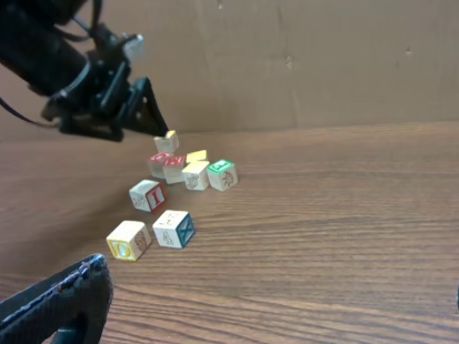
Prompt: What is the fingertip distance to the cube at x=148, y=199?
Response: It measures 16.4 inches.

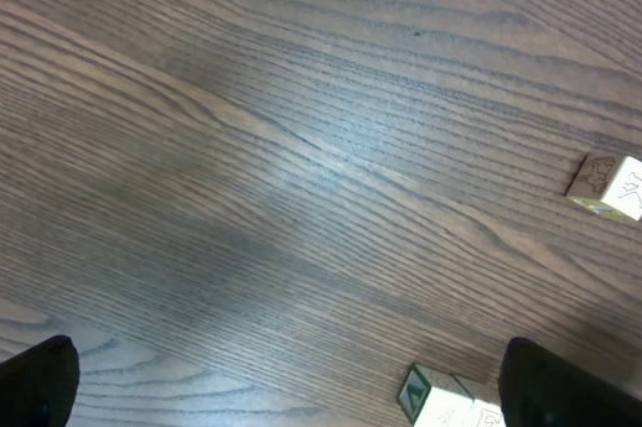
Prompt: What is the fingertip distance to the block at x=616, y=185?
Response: It measures 9.8 inches.

